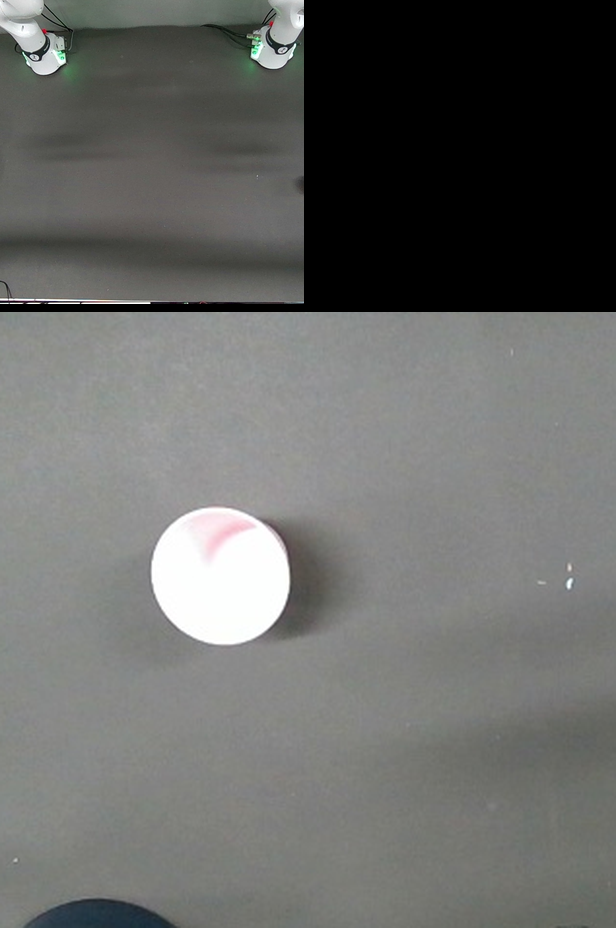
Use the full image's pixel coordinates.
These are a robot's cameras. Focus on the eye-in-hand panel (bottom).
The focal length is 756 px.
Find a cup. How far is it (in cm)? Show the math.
Position in the image: (222, 577)
Edge pixels: (152, 576), (290, 576)
Span in pixels = 290 - 152 = 138 px
Actual span ≈ 7.7 cm
Depth = focal length × actual span / span in pixels = 756 × 7.7 / 138 = 42.2 cm
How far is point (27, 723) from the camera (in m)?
0.529
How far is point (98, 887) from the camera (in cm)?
56.5
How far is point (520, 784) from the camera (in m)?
0.542
